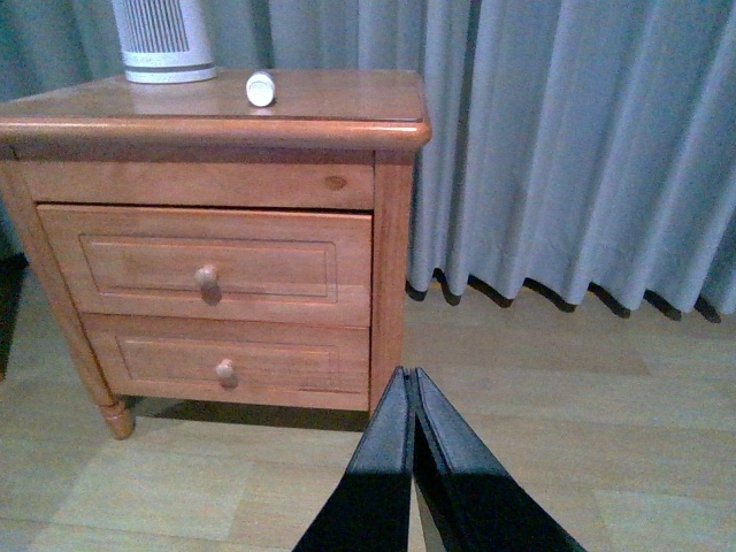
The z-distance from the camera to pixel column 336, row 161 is 455 millimetres.
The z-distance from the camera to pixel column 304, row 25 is 809 millimetres.
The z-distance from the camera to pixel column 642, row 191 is 898 millimetres.
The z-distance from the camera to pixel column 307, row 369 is 612 millimetres.
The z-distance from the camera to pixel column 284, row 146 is 447 millimetres.
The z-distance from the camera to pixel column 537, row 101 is 821 millimetres.
